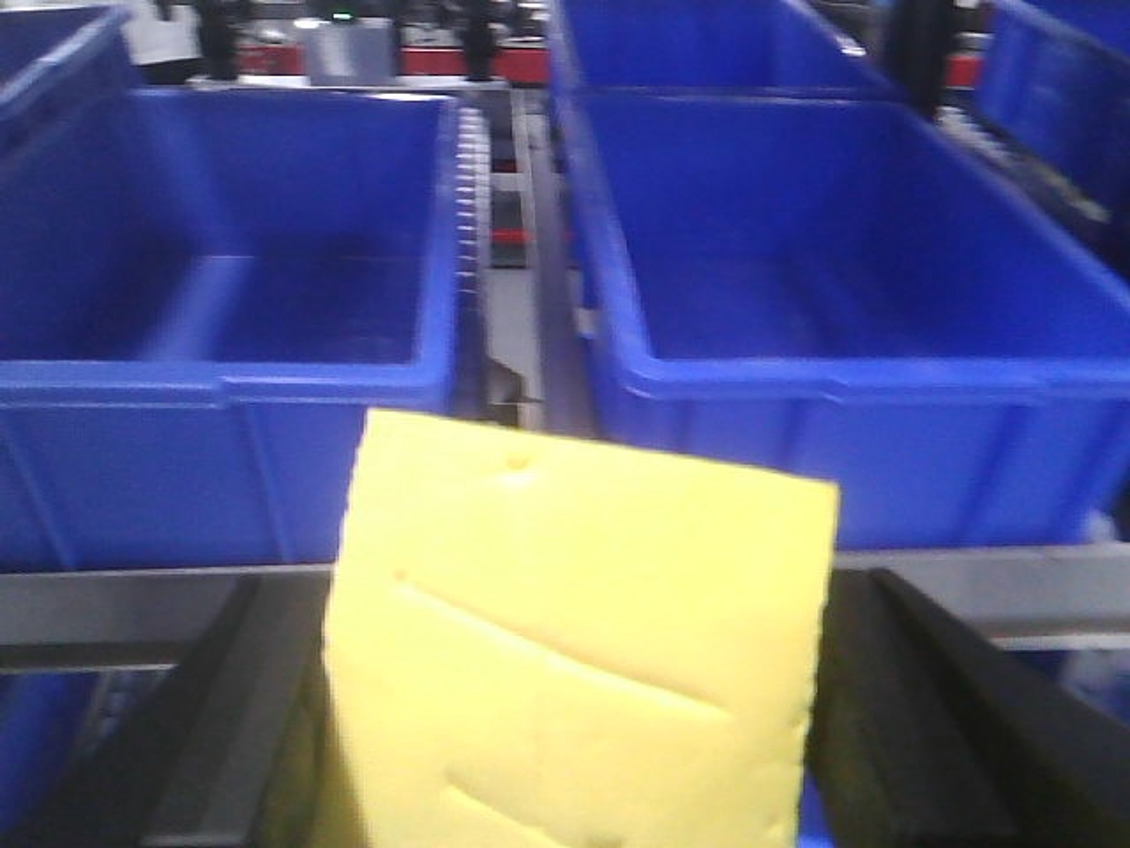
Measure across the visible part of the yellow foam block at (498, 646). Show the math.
True size ≈ 5.2 cm
Edges: (327, 625), (812, 685)
Size in pixels = sqrt((812 - 327)^2 + (685 - 625)^2) = 489 px
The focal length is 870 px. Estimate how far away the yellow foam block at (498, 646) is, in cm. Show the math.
Distance from the camera = focal length * true size / size in pixels = 870 * 5.2 / 489 = 9.3 cm
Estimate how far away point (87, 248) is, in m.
0.781
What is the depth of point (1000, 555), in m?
0.594
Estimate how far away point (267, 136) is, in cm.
84.7
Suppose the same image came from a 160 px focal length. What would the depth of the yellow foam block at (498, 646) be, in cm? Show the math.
Distance from the camera = focal length * true size / size in pixels = 160 * 5.2 / 489 = 1.7 cm
